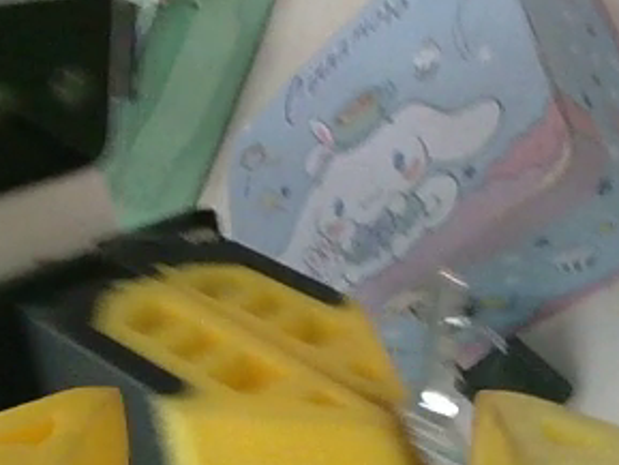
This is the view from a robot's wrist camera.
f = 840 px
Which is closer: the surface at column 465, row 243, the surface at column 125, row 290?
the surface at column 125, row 290
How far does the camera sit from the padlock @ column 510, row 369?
0.309 m
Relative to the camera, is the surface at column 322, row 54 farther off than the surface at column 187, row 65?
no
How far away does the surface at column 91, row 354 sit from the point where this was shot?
0.143 m
